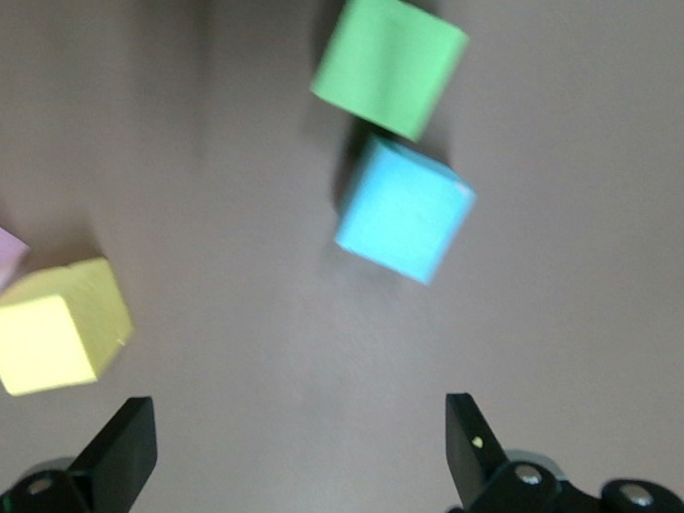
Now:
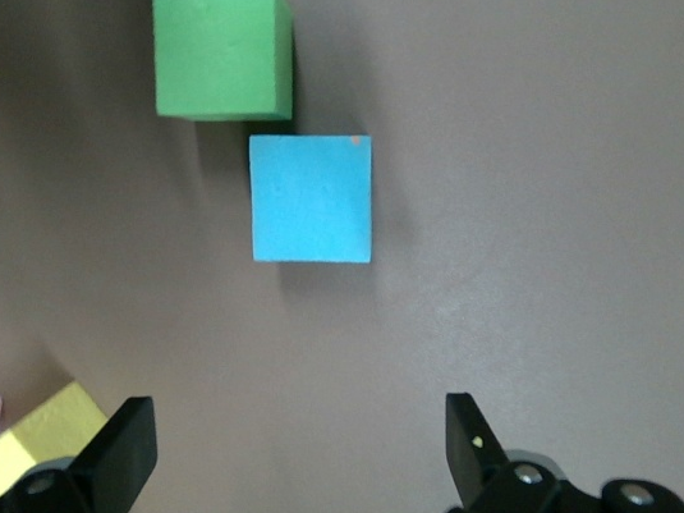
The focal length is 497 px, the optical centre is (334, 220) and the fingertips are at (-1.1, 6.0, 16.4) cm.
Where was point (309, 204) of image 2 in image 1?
[401, 220]
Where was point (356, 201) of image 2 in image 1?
[439, 235]
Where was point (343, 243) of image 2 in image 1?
[413, 261]
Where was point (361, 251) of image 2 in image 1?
[424, 273]
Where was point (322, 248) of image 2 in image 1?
[395, 257]
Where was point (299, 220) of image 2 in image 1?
[387, 228]
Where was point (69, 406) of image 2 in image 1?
[98, 278]
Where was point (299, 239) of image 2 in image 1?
[379, 242]
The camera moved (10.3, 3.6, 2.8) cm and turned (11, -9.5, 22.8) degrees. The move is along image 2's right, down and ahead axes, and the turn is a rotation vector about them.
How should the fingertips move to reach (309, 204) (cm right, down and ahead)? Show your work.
In image 1: (401, 220)
Lens distortion: small
Without the rotation = (401, 220) rotated by (-11, 9.5, -22.8) degrees = (501, 272)
Shift in x = 501 - 309 = 192 px
Pixels from centre = 501 - 334 = 167 px
Depth = (focal length · move right - pixels from centre · move ahead) / shift = (497 · 10.3 - 167 · 2.8) / 192 = (5119.1 - 467.6) / 192 = 4651.5 / 192 = 24.2 cm
Right of the camera = (x - centre x) · depth / focal length = (309 - 334) · 24.2 / 497 = -1.2 cm
Down from the camera = (y - centre y) · depth / focal length = (204 - 220) · 24.2 / 497 = -0.8 cm
Offset = (right, down, depth) - fingertips = (-1.2, -0.8, 24.2) - (-1.1, 6.0, 16.4) = (-0.1, -6.8, 7.8) cm
Between the fingers? no
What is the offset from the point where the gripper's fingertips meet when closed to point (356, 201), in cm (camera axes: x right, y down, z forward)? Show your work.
In image 1: (439, 235)
Lens distortion: small
Without the rotation = (439, 235) rotated by (-11, 9.5, -22.8) degrees = (547, 271)
Shift in x = 547 - 356 = 191 px
Pixels from centre = 547 - 334 = 213 px
Depth = (focal length · move right - pixels from centre · move ahead) / shift = (497 · 10.3 - 213 · 2.8) / 191 = (5119.1 - 596.4) / 191 = 4522.7 / 191 = 23.7 cm
Right of the camera = (x - centre x) · depth / focal length = (356 - 334) · 23.7 / 497 = 1.0 cm
Down from the camera = (y - centre y) · depth / focal length = (201 - 220) · 23.7 / 497 = -0.9 cm
Offset = (right, down, depth) - fingertips = (1.0, -0.9, 23.7) - (-1.1, 6.0, 16.4) = (2.1, -6.9, 7.3) cm
Between the fingers? no
